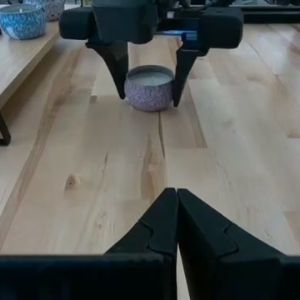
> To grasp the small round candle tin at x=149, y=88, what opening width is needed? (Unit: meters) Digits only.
0.05
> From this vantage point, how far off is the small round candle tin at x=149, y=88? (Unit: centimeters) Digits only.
30
